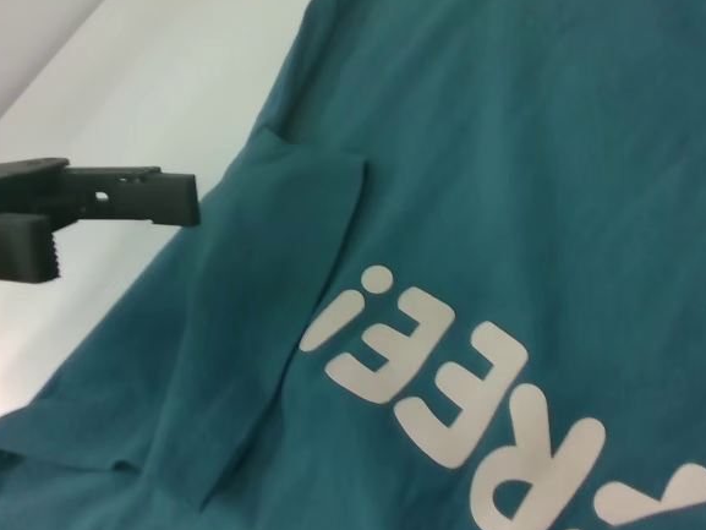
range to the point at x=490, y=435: 26.3 centimetres.
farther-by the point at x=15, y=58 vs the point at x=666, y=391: 46.3 centimetres.
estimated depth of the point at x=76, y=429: 37.6 centimetres.
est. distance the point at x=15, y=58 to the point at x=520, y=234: 58.4 centimetres.
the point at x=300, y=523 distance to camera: 28.5 centimetres.
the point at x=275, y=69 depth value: 48.4 centimetres.
